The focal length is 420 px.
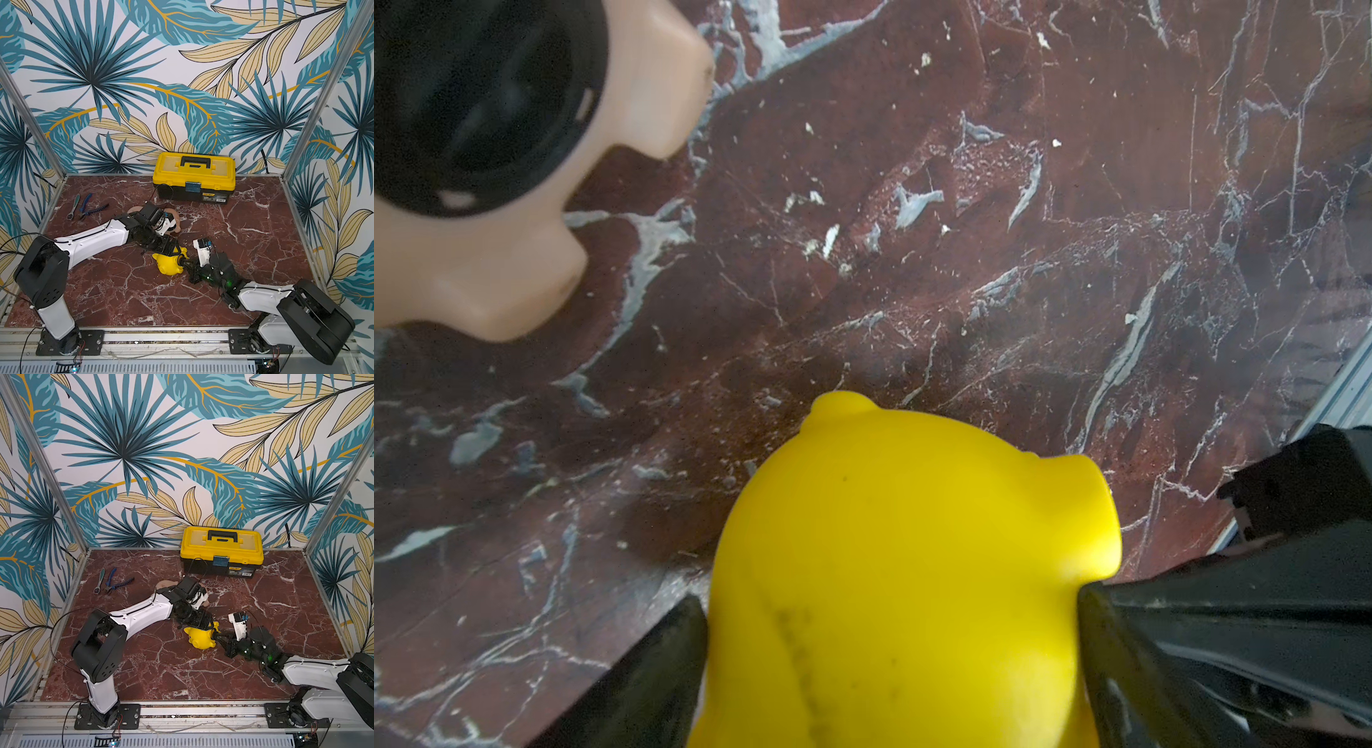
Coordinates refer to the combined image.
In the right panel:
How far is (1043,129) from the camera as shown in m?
0.191

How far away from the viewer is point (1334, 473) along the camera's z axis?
0.120 meters

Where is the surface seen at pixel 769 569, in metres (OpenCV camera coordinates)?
(-0.021, 0.037, 0.087)

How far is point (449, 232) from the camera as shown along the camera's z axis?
73 mm

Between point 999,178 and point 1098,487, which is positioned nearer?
point 1098,487

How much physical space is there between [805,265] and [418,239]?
9.8 cm

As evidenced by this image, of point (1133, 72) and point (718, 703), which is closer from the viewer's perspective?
point (718, 703)

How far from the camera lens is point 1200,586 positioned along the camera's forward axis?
0.354 feet

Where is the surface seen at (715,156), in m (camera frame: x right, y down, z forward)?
(-0.050, -0.065, 0.136)

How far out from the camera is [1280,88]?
27.5 cm

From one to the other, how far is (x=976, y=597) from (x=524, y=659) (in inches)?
5.52

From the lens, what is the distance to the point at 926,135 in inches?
6.55

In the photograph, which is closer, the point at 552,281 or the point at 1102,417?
the point at 552,281

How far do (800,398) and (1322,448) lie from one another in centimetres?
16.9

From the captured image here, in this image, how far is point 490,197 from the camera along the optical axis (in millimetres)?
77

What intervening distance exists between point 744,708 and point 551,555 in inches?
3.45

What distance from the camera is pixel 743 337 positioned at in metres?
0.146
